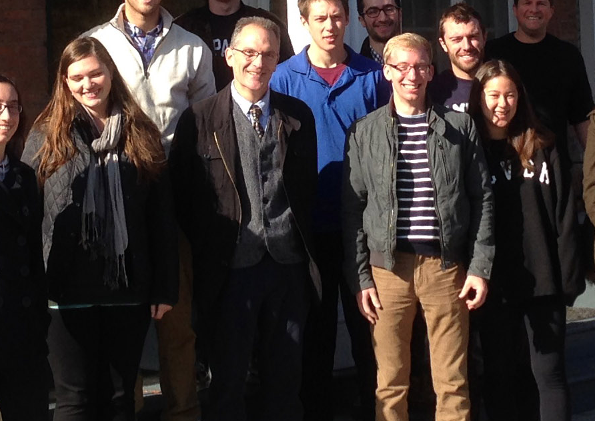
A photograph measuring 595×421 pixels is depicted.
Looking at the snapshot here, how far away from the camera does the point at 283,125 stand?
581 cm

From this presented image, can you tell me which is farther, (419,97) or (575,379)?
(575,379)

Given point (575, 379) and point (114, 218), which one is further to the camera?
point (575, 379)

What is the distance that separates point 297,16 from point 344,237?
1433mm

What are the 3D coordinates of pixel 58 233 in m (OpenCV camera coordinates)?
(-0.81, 0.08, 5.37)

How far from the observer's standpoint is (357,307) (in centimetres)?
619

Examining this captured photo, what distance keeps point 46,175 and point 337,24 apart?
4.35ft

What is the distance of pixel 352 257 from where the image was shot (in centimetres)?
599

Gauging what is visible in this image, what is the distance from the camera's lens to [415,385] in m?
6.88

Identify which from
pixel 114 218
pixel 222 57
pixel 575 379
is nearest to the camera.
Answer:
pixel 114 218

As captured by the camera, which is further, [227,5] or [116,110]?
[227,5]

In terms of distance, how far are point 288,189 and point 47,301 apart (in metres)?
1.02

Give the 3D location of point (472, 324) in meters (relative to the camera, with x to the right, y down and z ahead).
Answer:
(0.69, 0.45, 6.18)

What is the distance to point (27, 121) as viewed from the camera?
215 inches

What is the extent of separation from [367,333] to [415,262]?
1.74 feet

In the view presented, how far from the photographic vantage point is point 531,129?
6.09 meters

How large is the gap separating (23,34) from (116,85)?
3.53 m

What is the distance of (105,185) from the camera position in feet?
17.8

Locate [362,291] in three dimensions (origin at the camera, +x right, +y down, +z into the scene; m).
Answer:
(0.25, 0.30, 5.94)

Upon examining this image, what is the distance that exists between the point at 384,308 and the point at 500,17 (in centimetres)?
640

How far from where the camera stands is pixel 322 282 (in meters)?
6.17

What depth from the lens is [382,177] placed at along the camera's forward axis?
19.3ft

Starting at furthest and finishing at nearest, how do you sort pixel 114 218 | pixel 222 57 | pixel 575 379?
pixel 575 379 → pixel 222 57 → pixel 114 218
